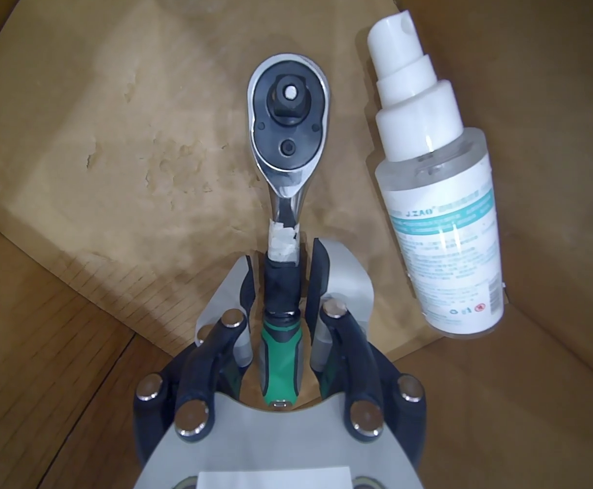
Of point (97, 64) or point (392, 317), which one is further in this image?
point (392, 317)

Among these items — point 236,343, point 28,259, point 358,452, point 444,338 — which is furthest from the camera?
point 444,338

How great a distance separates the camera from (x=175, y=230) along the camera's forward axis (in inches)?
4.79

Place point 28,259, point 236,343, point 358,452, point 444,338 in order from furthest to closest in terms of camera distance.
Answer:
point 444,338 → point 28,259 → point 236,343 → point 358,452

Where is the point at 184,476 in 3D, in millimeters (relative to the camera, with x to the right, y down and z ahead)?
(-24, 50, 47)

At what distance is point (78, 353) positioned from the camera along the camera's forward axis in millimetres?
113

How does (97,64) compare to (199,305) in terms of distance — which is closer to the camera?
(97,64)

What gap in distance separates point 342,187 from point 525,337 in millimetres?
143

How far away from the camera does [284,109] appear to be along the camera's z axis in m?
0.08

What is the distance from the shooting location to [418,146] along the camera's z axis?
81mm

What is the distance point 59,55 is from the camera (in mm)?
82

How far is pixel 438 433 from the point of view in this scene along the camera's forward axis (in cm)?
12.9

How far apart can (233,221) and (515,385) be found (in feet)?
0.59

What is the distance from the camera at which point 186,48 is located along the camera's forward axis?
0.09 metres

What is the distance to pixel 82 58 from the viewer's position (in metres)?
0.08

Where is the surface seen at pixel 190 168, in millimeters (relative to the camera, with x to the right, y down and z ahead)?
(-51, -35, 108)

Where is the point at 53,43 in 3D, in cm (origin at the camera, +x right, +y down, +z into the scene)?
(-9.9, -8.2, 8.0)

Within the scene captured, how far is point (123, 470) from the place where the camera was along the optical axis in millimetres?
100

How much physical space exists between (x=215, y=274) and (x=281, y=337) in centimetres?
5.3

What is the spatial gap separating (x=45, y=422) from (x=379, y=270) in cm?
17.9

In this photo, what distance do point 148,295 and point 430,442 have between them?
7.34 inches
